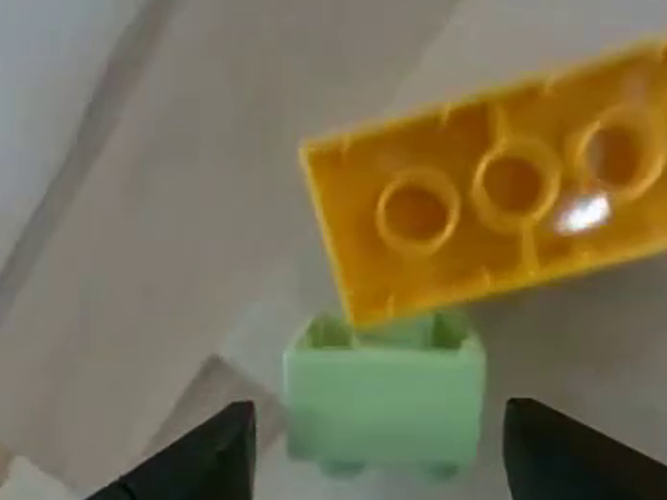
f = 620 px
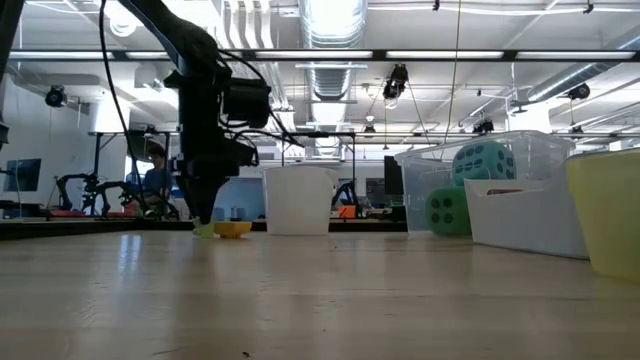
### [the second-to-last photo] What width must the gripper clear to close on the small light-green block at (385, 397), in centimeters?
Approx. 3.2 cm

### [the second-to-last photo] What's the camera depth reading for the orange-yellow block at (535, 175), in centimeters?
Approx. 10.0 cm

